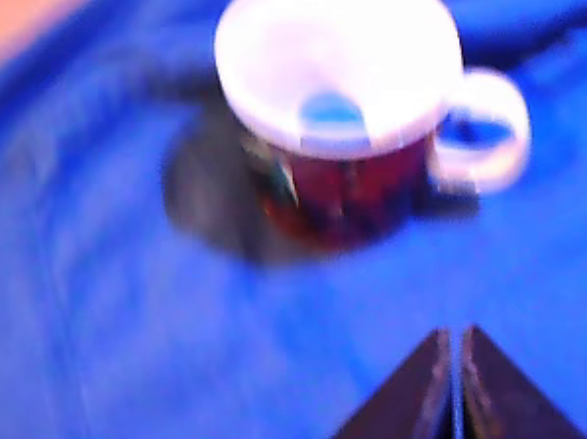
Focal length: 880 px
the spot at pixel <140, 102> vs the coffee capsule at <332, 112> farther - the spot at pixel <140, 102>
the spot at pixel <220, 312> to the coffee capsule at <332, 112> straight line - 0.085 metres
camera depth of the spot at pixel <181, 228> - 0.339 metres
the spot at pixel <220, 312> distance from viewpoint - 0.316 metres
measured depth of the spot at pixel <252, 132> - 0.290 metres
the spot at pixel <375, 208> range from camera - 0.318 metres
the spot at pixel <499, 100> depth estimate - 0.296 metres
the spot at pixel <83, 6> z distance from camera - 0.369 metres
